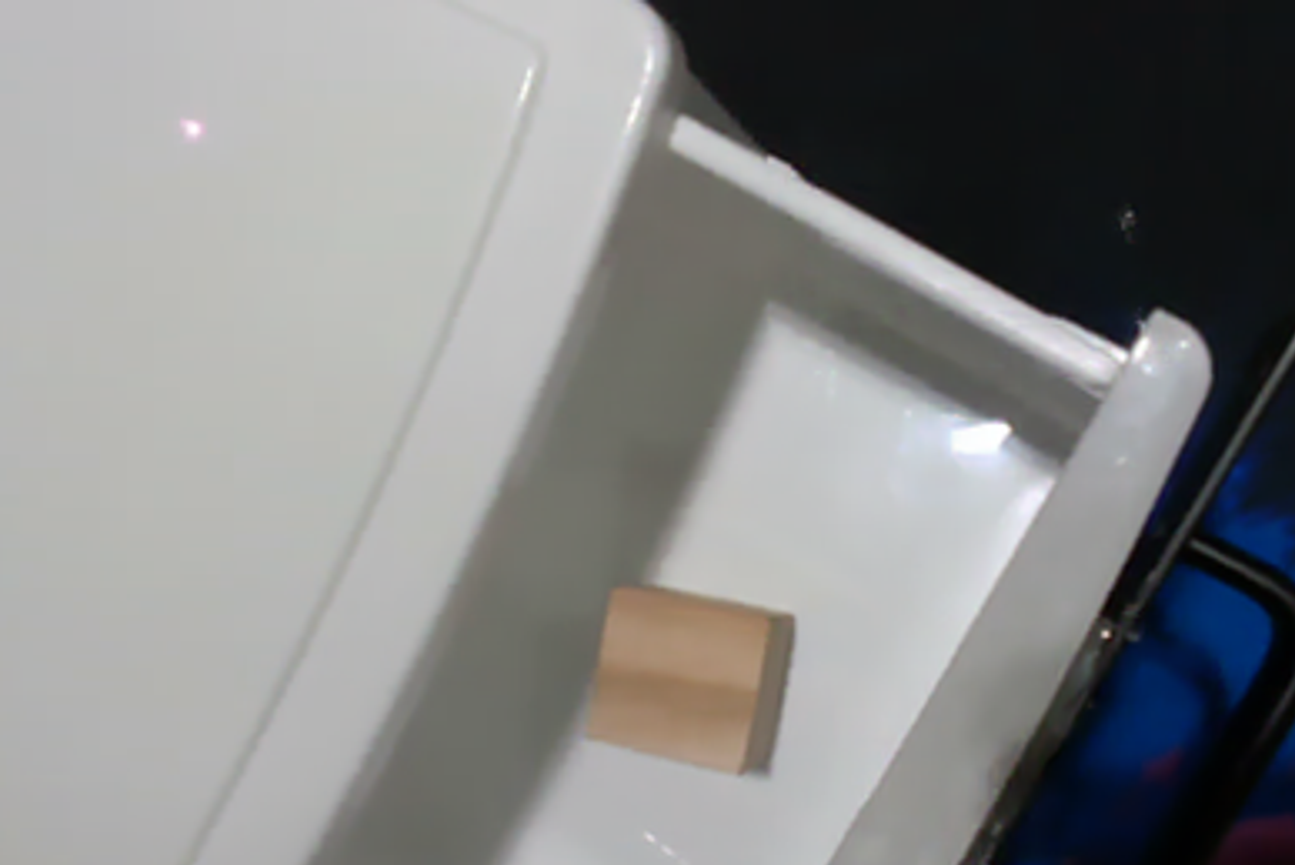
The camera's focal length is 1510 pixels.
Would the small wooden block seen at (695, 649) make it through a 62 millimeters-wide passage?
[A] Yes [B] No
Answer: A
